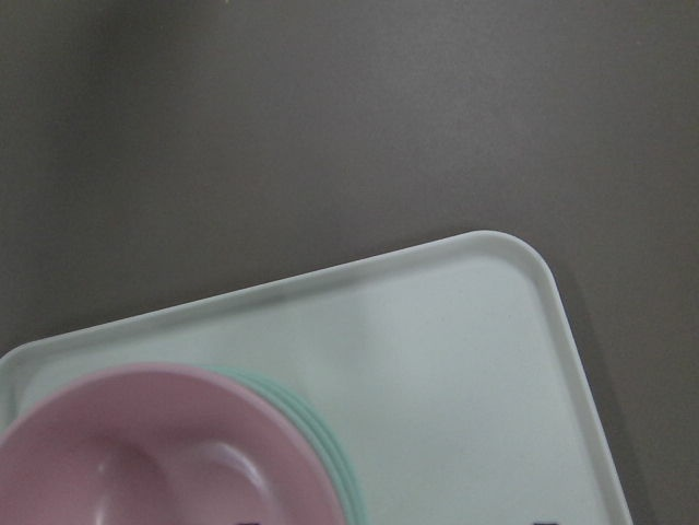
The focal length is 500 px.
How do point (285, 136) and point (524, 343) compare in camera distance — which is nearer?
point (524, 343)

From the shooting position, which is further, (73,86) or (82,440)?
(73,86)

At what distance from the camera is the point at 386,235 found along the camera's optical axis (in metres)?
0.281

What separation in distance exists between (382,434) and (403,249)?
97 mm

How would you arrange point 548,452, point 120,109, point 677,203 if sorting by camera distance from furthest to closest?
point 120,109 → point 677,203 → point 548,452

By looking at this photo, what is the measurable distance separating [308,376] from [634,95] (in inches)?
9.48

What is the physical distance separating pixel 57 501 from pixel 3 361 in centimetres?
8.7

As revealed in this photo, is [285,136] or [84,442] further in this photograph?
[285,136]

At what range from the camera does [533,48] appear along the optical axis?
0.297 m

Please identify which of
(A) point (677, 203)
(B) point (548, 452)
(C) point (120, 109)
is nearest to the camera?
(B) point (548, 452)

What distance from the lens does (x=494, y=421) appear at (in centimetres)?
25.6

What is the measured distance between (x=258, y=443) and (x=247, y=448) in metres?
0.012

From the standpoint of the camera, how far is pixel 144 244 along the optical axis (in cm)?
29.1

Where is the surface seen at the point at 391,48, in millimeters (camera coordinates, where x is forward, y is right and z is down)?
(304, 24, -127)

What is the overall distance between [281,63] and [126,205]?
12.5 centimetres

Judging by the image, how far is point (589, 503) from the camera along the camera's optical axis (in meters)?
0.245

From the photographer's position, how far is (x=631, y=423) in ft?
0.827

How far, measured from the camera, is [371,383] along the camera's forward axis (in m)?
0.264

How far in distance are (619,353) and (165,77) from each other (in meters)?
0.304

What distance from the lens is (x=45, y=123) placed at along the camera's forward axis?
0.312 m

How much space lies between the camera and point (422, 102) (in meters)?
0.296

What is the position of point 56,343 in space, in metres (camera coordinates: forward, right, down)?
(0.275, -0.161, 0.045)

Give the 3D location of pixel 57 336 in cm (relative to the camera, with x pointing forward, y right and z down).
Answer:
(27.5, -16.0, 4.1)
